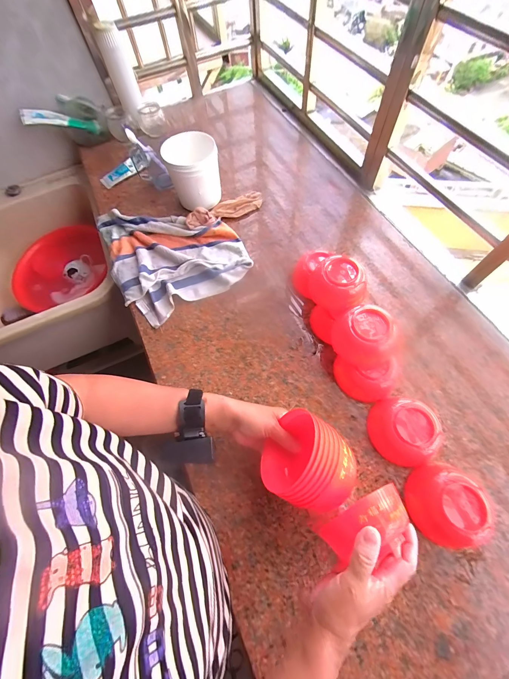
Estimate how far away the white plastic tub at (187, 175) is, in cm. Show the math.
Edge pixels: (190, 131), (190, 211)
Actual span ≈ 19.3 cm
Span in the image = 211 - 131 = 80 px
Focal length ≈ 280 px
Distance from the camera = focal length * actual span / span in the image = 280 * 19.3 / 80 = 67.5 cm
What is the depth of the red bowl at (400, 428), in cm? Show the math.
Edge pixels: (367, 432), (443, 432)
Actual span ≈ 11.9 cm
Span in the image = 443 - 367 = 76 px
Distance from the camera = focal length * actual span / span in the image = 280 * 11.9 / 76 = 43.8 cm
